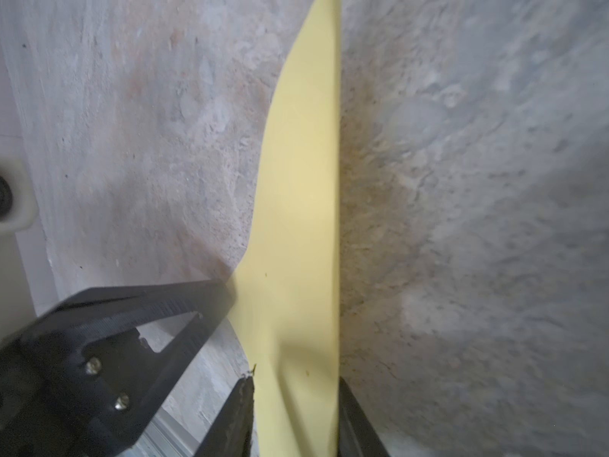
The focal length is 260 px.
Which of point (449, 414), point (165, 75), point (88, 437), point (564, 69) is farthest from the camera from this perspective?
point (165, 75)

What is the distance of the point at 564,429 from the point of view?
66 millimetres

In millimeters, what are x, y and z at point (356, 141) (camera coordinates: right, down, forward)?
(17, -27, 89)

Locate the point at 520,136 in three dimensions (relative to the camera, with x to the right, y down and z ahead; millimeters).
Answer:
(51, -20, 66)

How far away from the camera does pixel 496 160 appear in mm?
69

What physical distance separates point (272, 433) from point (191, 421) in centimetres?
11.8

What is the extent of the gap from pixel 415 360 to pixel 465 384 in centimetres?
1.4

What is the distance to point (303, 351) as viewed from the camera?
0.104 meters

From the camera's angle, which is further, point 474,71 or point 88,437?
point 88,437

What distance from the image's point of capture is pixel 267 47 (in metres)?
0.105

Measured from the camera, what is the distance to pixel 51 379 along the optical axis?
0.100m

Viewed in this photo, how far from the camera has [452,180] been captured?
74mm

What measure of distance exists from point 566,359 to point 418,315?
0.109 feet

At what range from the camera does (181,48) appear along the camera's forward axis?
13.8 centimetres

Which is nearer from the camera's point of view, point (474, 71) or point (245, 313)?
point (474, 71)

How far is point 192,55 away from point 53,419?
0.562ft

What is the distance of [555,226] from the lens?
0.210ft
